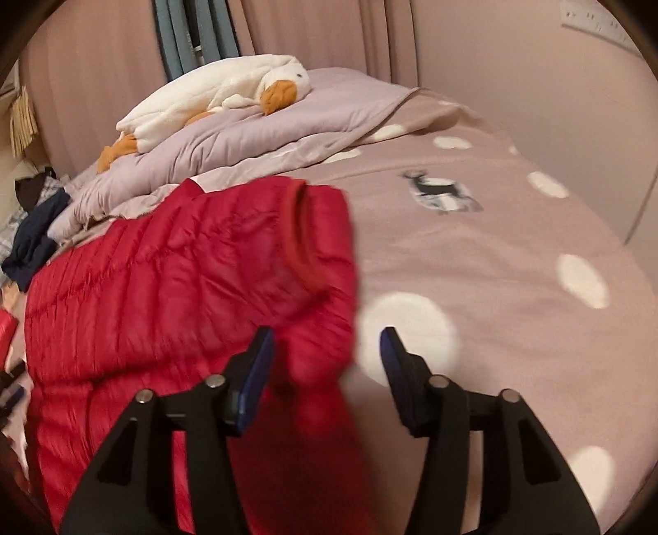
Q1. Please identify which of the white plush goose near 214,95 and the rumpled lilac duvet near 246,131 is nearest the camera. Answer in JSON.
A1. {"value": "rumpled lilac duvet"}

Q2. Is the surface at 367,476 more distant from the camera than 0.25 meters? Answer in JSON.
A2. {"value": false}

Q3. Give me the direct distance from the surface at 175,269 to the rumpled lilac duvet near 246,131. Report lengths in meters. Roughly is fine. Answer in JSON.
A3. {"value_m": 0.36}

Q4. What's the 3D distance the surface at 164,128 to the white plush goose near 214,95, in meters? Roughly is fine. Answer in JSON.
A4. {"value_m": 0.16}

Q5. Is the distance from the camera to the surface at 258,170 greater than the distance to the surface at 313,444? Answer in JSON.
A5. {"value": true}

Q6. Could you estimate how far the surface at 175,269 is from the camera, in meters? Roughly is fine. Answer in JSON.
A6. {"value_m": 0.14}

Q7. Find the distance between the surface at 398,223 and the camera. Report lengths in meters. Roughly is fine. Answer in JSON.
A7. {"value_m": 0.23}

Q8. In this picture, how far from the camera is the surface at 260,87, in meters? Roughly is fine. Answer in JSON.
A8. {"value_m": 0.52}

